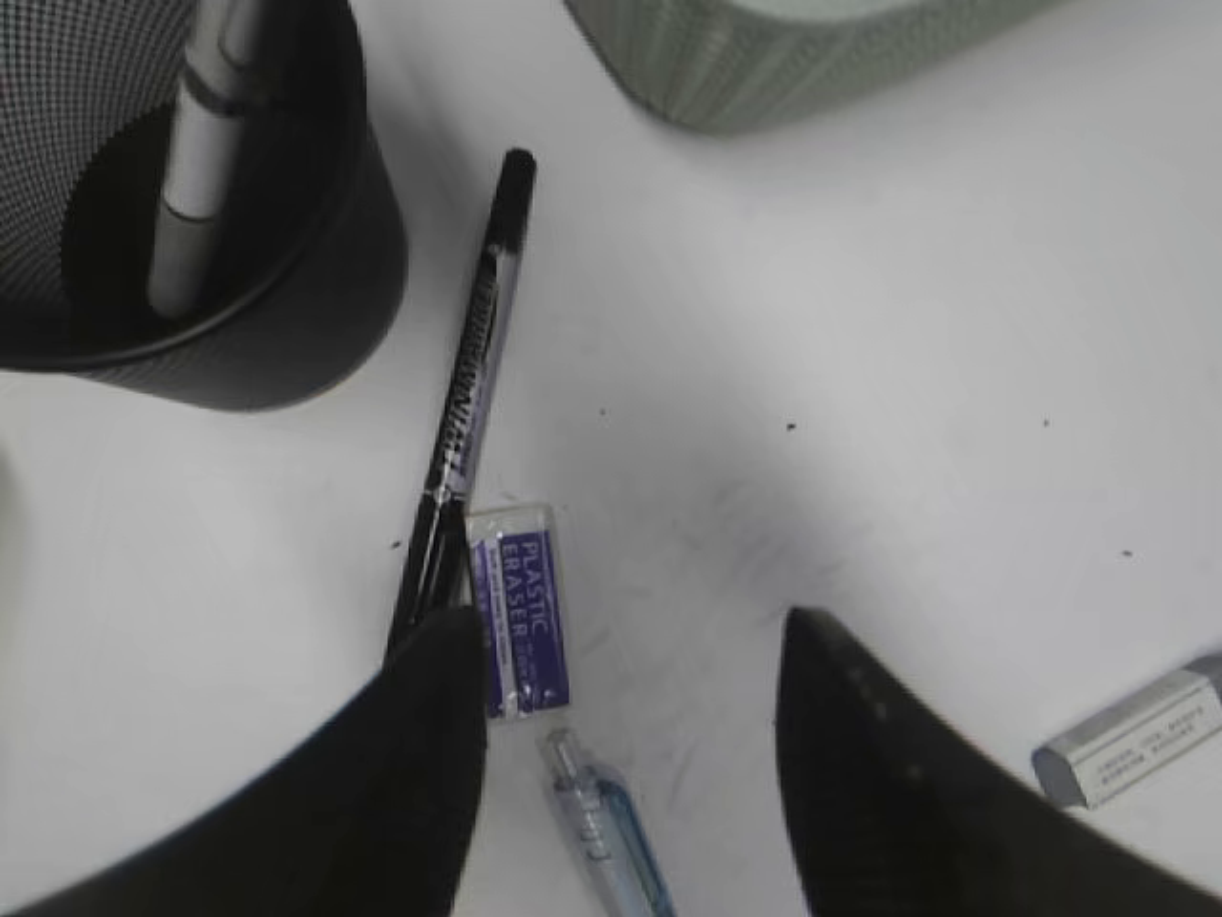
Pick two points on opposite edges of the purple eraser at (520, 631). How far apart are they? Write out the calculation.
Real span ≈ 5.0 cm
Edges: (507, 506), (529, 717)
Apparent span = √((529 − 507)² + (717 − 506)²) = 212 px
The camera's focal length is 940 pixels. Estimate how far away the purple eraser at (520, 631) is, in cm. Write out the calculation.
Distance = focal length × real span ÷ apparent span = 940 × 5.0 ÷ 212 = 22.2 cm
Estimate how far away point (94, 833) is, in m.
0.218
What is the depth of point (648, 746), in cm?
23.7
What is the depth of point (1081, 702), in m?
0.253
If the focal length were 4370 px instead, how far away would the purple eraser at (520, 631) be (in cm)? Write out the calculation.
Distance = focal length × real span ÷ apparent span = 4370 × 5.0 ÷ 212 = 103.1 cm
